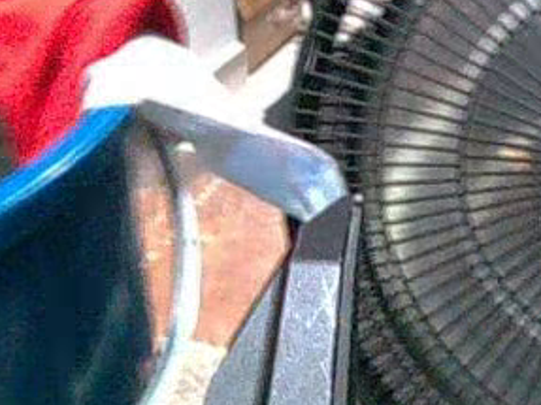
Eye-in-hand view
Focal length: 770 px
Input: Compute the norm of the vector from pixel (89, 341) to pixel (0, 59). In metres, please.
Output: Approximately 0.147 m.
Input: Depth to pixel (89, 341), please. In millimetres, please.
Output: Approximately 294 mm.
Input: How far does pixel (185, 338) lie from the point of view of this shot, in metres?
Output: Approximately 0.355 m.
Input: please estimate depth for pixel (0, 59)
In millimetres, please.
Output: Approximately 364 mm.
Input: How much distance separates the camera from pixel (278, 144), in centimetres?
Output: Approximately 28.8 cm.
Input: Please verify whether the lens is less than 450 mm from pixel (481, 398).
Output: Yes.
